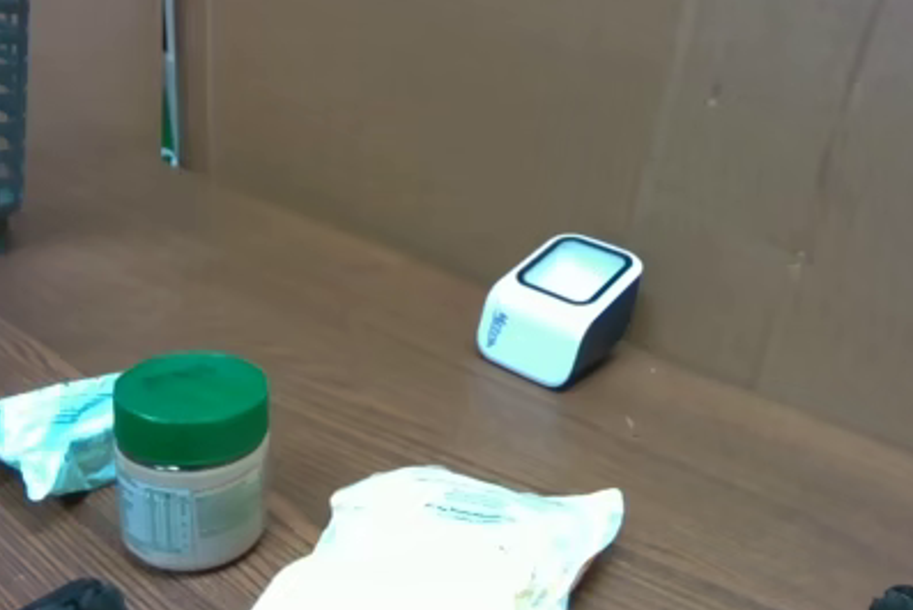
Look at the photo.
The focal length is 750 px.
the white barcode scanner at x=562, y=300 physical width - 110 mm.
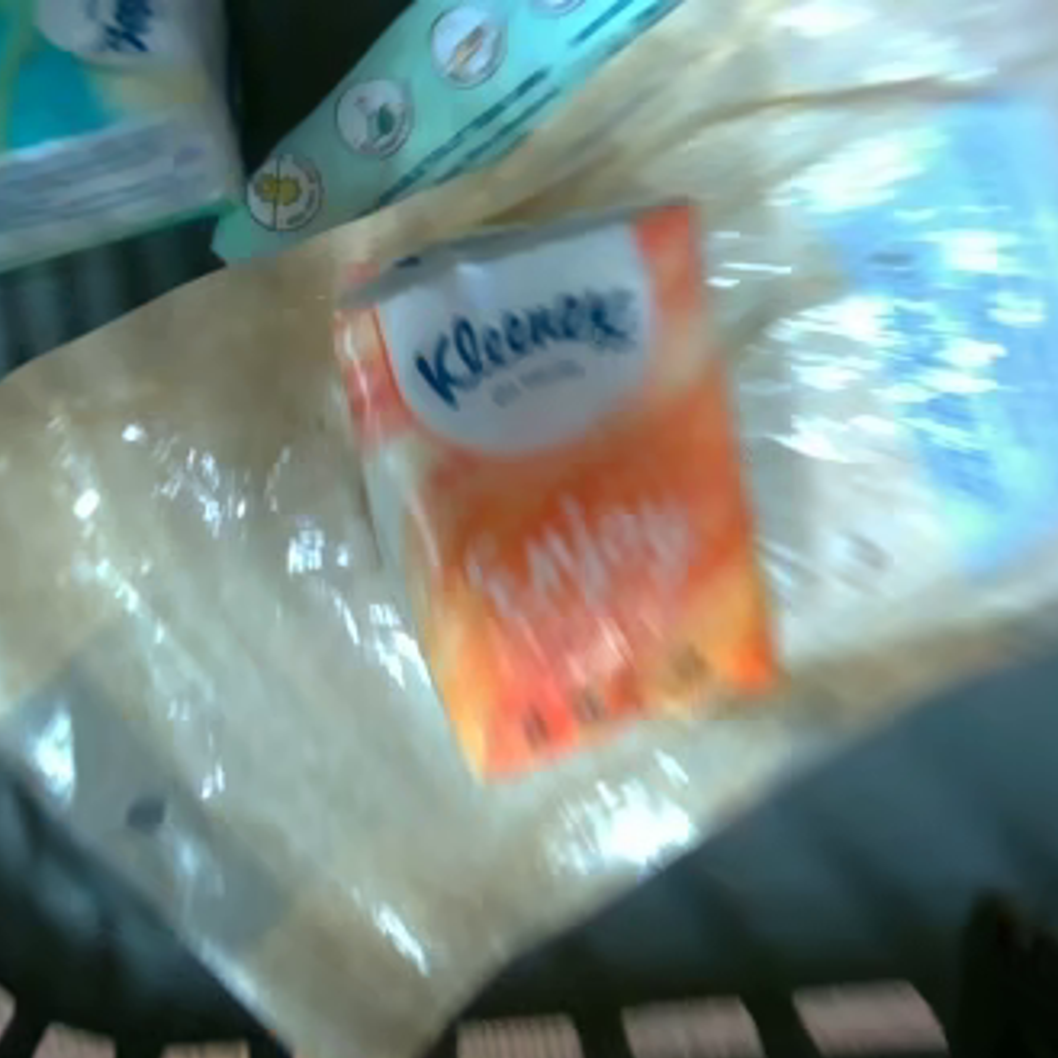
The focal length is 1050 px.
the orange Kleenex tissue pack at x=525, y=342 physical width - 53 mm.
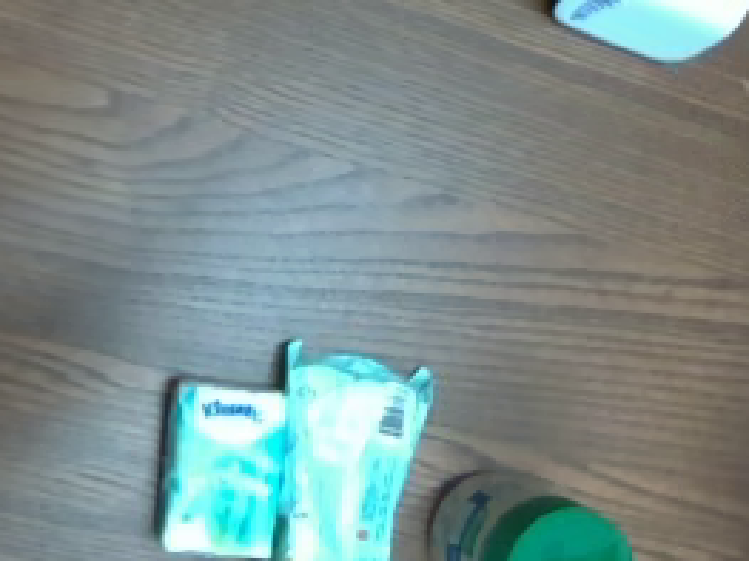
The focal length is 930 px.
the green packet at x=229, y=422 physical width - 51 mm.
